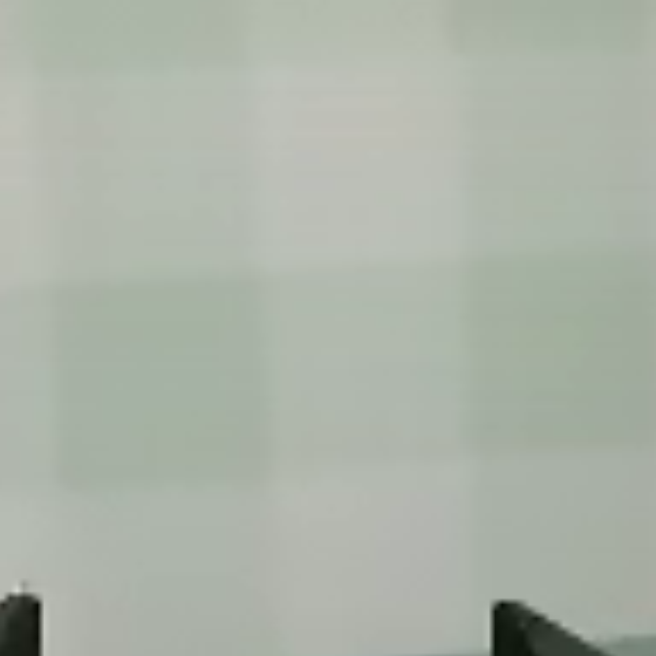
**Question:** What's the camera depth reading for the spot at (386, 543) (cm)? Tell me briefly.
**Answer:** From where the picture was taken, the spot at (386, 543) is about 31.8 centimetres away.

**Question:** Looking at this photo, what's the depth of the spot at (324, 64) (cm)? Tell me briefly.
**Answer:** The estimated depth of the spot at (324, 64) from the camera is 31.2 centimetres.

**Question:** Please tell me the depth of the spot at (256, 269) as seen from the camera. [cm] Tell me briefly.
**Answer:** The spot at (256, 269) appears at a camera distance of 31.1 centimetres.

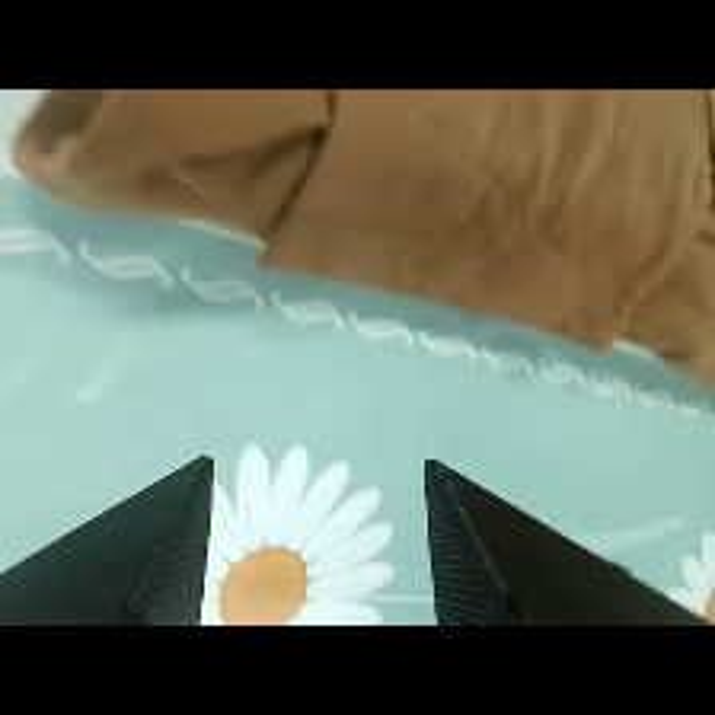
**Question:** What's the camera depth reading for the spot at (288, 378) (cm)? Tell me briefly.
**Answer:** From where the picture was taken, the spot at (288, 378) is about 29.1 centimetres away.

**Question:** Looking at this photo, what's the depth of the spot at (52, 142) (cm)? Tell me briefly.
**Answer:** The estimated depth of the spot at (52, 142) from the camera is 23.2 centimetres.

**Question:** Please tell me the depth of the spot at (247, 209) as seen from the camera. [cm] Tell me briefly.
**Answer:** The spot at (247, 209) appears at a camera distance of 26.9 centimetres.

